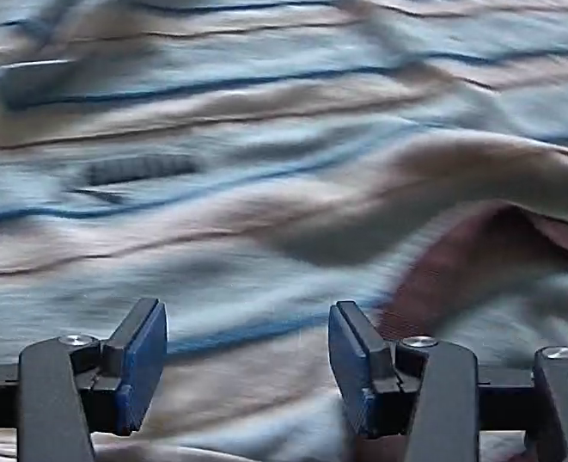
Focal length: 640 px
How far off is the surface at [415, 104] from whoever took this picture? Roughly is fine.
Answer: approx. 27 centimeters
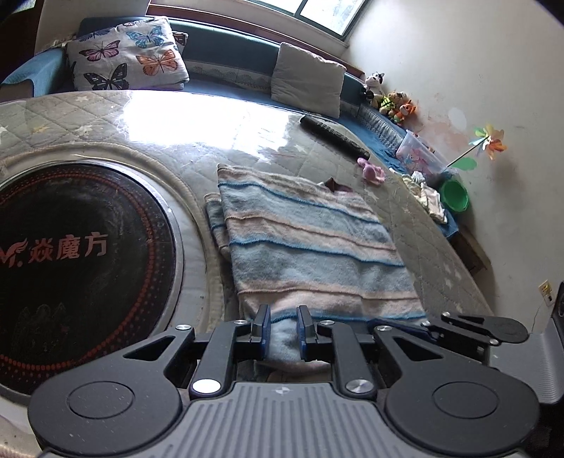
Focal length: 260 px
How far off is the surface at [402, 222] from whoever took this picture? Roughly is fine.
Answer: approx. 41 centimeters
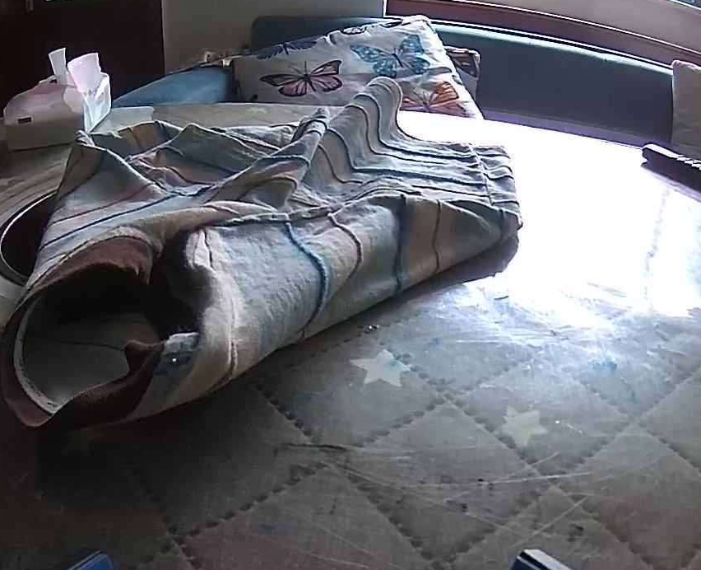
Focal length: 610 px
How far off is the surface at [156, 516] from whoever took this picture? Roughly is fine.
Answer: approx. 17 centimeters
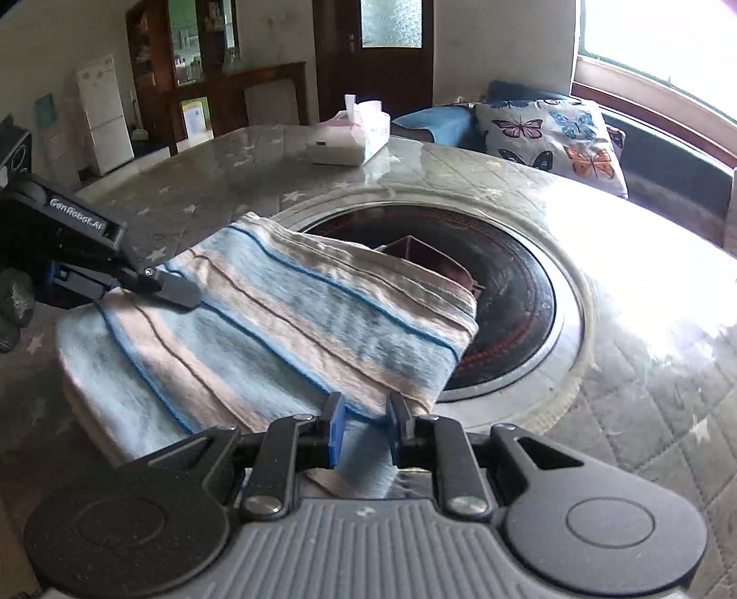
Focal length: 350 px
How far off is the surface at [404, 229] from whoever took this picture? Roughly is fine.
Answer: approx. 32 centimeters
